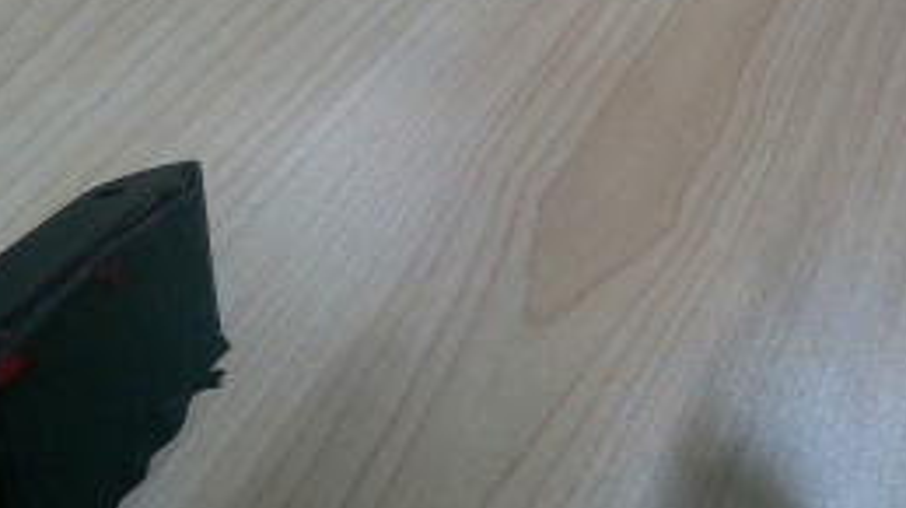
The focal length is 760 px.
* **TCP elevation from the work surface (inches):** 0.7
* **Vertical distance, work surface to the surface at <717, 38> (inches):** 0.0
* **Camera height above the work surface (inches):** 4.4
